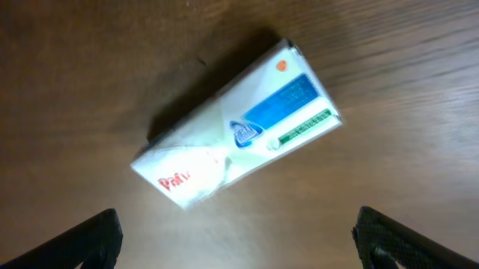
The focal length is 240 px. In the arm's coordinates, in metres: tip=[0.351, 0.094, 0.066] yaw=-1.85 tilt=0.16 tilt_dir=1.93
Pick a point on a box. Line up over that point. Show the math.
Box: at (272, 111)
Going straight down, the gripper lands at: (249, 152)
Gap right in the image ≈ 0.011 m
Gap up in the image ≈ 0.025 m
Image right, in the arm's axes = (cos(yaw), sin(yaw)) = (cos(-1.85), sin(-1.85)) = (-0.276, -0.961)
Image up, in the arm's axes = (-sin(yaw), cos(yaw)) = (0.961, -0.276)
Move = gap right * image right + gap up * image up = 0.011 * (-0.276, -0.961) + 0.025 * (0.961, -0.276) = (0.021, -0.017) m
New position = tip + move = (0.351, 0.094) + (0.021, -0.017) = (0.372, 0.077) m
Length of the move = sqrt(0.021^2 + (-0.017)^2) = 0.027 m
Lined up already (within 0.02 m)? 0.027 >= 0.02, so no
